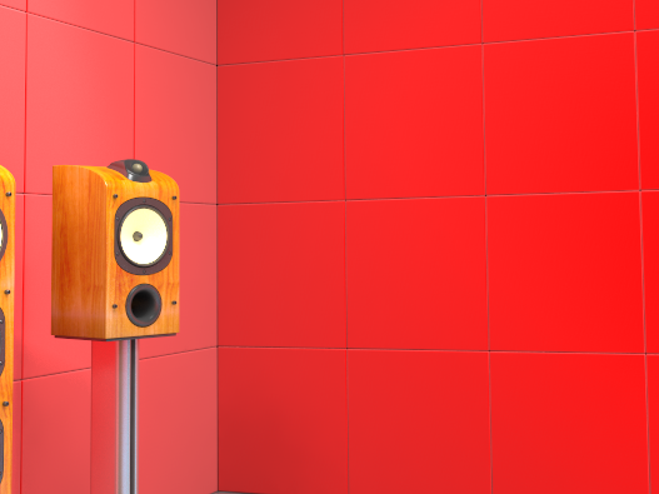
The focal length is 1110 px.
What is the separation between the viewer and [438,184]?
3.64 metres

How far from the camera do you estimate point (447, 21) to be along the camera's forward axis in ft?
11.9

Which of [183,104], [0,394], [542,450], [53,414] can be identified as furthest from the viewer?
[183,104]

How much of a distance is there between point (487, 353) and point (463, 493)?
1.49 ft

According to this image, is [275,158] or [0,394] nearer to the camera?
[0,394]

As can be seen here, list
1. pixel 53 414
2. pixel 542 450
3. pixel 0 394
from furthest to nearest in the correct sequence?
1. pixel 542 450
2. pixel 53 414
3. pixel 0 394

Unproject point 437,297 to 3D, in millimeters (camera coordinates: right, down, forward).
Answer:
(353, 163, 3643)

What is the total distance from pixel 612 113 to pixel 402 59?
2.43 feet

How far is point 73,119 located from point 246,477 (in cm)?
142

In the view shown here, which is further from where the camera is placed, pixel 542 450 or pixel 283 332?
pixel 283 332

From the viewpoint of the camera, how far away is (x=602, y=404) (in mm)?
3413

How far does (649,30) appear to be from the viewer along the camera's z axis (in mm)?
3335

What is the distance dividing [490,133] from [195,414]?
1380mm

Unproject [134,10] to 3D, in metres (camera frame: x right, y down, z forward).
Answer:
(-0.62, -0.75, 3.55)

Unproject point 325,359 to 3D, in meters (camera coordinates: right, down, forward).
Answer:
(-0.01, 0.38, 3.82)

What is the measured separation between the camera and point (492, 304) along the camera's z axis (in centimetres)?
356

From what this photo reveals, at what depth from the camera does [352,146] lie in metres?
3.77

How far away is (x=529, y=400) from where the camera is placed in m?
3.51

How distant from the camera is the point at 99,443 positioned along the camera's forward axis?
2715 mm

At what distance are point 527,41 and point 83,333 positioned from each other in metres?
1.71

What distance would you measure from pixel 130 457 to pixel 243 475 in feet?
4.29

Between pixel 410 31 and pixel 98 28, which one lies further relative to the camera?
pixel 410 31

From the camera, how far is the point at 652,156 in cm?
334
